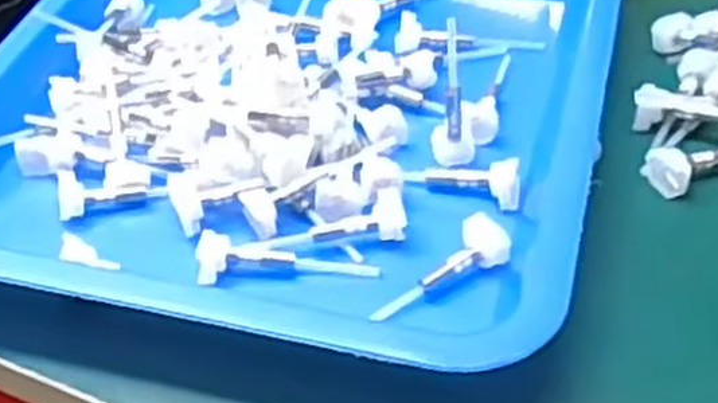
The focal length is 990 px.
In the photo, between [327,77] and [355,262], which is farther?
[327,77]

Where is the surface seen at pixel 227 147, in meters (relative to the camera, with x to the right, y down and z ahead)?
(-0.053, -0.022, 0.394)

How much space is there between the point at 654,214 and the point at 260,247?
0.151 m

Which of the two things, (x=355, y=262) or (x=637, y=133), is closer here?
(x=355, y=262)

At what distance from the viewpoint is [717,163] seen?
410mm

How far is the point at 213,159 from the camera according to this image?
390mm

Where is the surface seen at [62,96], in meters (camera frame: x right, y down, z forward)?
(-0.130, -0.046, 0.425)

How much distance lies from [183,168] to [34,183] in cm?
6.9

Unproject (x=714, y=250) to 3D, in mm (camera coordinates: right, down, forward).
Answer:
(128, 18, 377)

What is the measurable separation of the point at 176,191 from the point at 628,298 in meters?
0.170

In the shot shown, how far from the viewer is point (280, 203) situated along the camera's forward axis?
1.262ft

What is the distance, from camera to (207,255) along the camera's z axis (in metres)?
0.360

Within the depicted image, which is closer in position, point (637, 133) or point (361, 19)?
point (637, 133)

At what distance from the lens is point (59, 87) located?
1.398 ft

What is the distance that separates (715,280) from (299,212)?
15.2cm

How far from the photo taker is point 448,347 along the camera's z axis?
1.017 feet

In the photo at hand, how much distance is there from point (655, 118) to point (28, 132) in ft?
0.865

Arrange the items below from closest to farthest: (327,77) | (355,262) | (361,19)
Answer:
1. (355,262)
2. (327,77)
3. (361,19)

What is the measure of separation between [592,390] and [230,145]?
0.164 meters

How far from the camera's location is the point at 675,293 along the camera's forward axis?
36.0cm

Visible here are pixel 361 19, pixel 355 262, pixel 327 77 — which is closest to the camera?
pixel 355 262

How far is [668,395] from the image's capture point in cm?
33.6

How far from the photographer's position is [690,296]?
0.358 m
